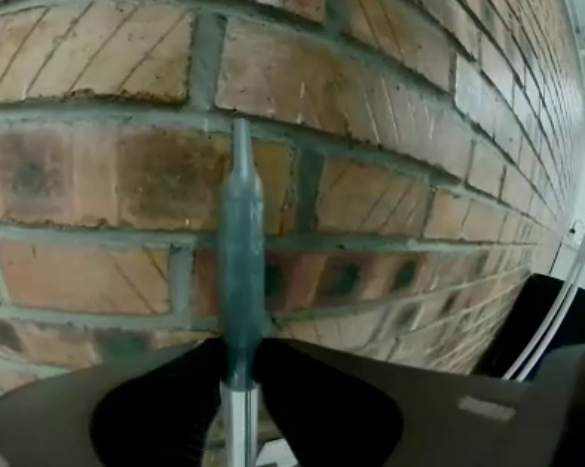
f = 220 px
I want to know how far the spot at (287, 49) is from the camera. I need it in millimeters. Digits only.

97

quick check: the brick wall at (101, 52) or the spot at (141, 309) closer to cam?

brick wall at (101, 52)

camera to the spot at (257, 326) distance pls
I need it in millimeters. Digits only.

97

